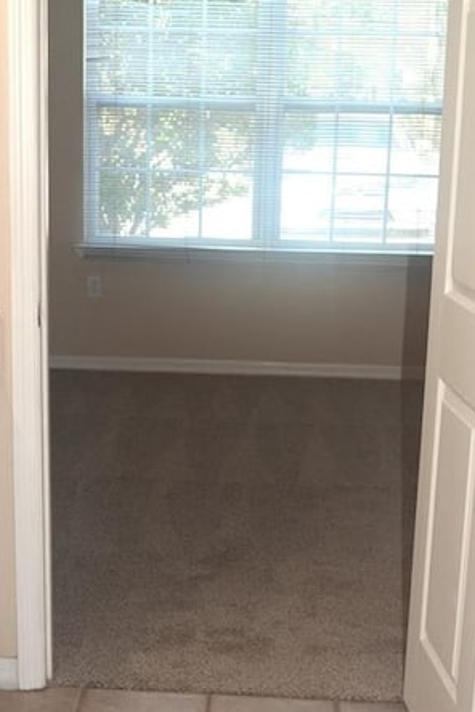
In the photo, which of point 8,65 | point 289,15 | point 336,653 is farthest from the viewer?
point 289,15

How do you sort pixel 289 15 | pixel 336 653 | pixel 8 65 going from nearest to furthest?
1. pixel 8 65
2. pixel 336 653
3. pixel 289 15

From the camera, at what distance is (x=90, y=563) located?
3705 millimetres

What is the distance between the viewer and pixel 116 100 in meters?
5.93

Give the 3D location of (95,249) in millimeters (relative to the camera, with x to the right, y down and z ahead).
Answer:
(-722, -537, 6059)

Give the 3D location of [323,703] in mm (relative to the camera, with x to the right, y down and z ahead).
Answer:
(211, 856, 2952)

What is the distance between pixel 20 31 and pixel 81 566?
1740mm

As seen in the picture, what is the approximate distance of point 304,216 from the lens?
238 inches

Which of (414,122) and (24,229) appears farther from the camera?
(414,122)

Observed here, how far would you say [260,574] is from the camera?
3710 millimetres

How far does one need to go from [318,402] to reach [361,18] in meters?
1.87

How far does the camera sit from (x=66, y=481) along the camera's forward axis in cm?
447

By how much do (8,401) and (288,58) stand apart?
141 inches

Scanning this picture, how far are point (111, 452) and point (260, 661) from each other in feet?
6.06

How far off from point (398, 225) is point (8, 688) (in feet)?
12.2

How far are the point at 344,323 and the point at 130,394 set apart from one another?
1.17 metres

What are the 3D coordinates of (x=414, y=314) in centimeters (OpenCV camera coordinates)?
(89, -21, 609)

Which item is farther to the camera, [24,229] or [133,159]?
[133,159]

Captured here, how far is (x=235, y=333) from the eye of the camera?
6161 millimetres

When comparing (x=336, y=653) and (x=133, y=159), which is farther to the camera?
(x=133, y=159)

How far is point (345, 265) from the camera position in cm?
605

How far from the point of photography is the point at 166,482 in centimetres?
451

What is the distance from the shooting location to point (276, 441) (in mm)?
5108
